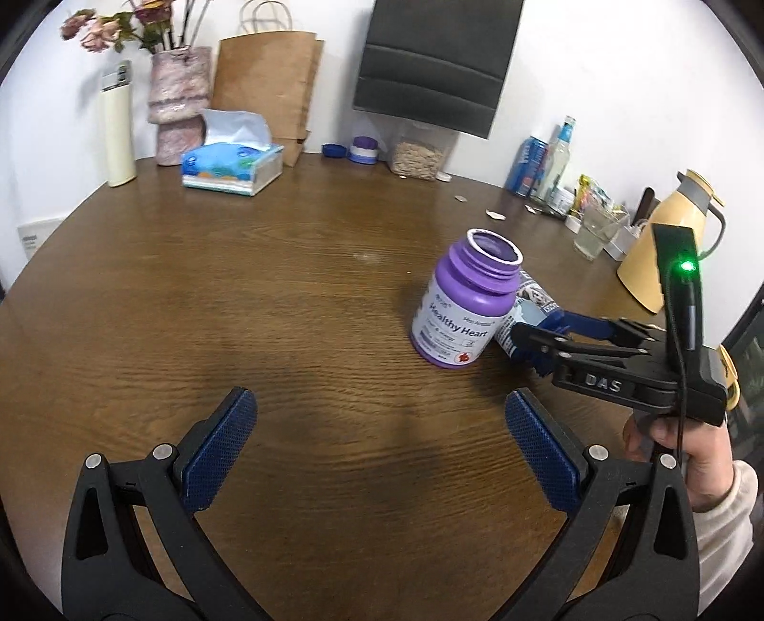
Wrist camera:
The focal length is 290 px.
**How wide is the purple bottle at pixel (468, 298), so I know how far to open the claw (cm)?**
5.7cm

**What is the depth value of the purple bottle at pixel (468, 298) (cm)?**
18.1cm

